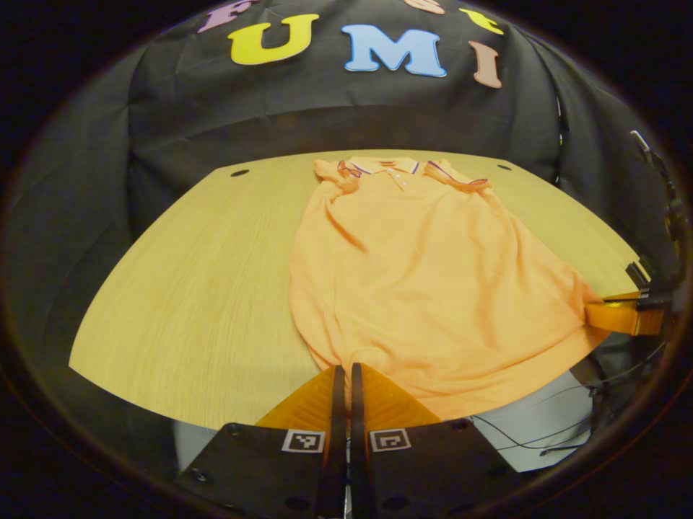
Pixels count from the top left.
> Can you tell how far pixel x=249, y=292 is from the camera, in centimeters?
23.2 cm
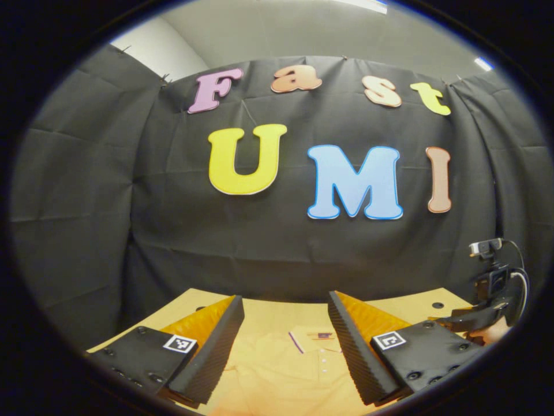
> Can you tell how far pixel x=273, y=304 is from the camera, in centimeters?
63.3 cm
